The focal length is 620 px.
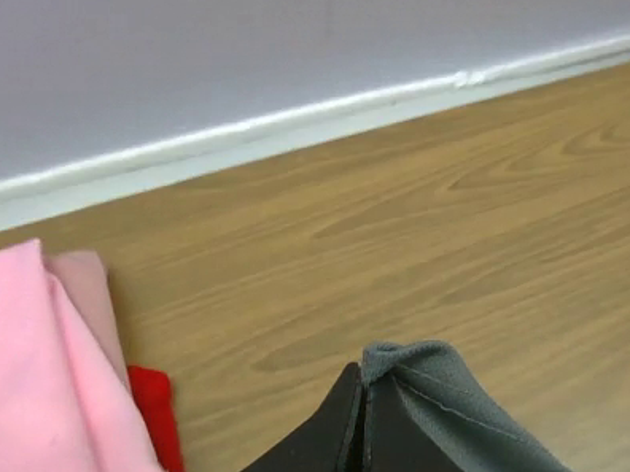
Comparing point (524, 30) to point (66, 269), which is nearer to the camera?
point (66, 269)

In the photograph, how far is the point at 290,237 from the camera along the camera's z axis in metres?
0.393

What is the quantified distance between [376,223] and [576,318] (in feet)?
0.453

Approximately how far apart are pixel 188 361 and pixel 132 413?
63mm

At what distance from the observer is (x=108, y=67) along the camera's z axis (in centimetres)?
37.7

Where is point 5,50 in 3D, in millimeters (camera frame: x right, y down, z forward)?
(-156, -94, 349)

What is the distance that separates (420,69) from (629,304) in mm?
223

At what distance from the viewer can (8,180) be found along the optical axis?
419mm

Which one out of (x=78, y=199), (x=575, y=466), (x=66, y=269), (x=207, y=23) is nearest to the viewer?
(x=575, y=466)

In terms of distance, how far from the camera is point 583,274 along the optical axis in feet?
1.236

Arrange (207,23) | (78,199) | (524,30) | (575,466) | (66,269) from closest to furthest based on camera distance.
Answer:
(575,466)
(66,269)
(207,23)
(78,199)
(524,30)

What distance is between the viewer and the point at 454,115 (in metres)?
0.452

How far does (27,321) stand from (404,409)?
0.250 m

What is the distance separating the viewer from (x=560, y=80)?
1.554ft

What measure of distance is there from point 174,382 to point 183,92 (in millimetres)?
180

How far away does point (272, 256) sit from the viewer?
0.386 meters

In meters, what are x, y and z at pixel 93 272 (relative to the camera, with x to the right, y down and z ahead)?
(-0.117, 0.021, 0.349)

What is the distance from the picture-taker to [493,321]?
359 mm

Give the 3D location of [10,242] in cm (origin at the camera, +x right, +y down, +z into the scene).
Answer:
(-17.9, 0.5, 39.5)

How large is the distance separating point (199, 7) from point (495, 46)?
22.4cm

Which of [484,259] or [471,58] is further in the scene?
[471,58]

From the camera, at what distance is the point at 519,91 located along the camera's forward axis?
18.34 inches

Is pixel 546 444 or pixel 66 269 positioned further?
pixel 66 269
